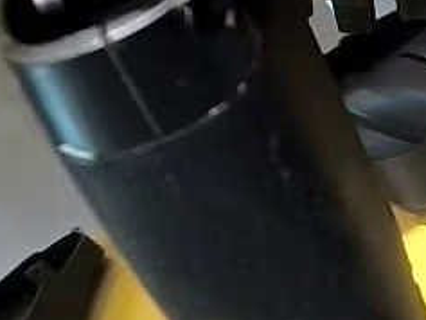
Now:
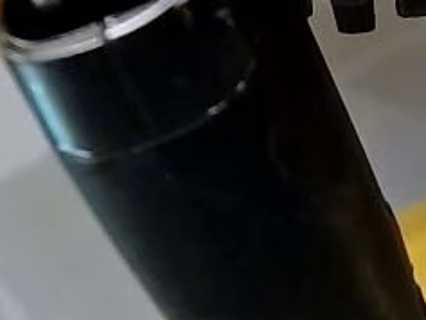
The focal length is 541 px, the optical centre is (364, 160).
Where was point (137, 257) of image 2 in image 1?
on the gripper
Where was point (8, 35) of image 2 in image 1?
on the gripper
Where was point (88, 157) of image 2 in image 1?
on the gripper
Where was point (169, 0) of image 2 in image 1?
on the gripper
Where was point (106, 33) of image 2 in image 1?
on the gripper
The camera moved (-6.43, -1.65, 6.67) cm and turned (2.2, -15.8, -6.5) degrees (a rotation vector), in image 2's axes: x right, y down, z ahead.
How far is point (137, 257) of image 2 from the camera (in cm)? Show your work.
In image 1: it moves with the camera, so can't triangulate
Depth by eye ≈ 6.0 cm
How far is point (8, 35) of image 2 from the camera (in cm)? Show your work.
In image 1: it moves with the camera, so can't triangulate
Depth by eye ≈ 5.3 cm
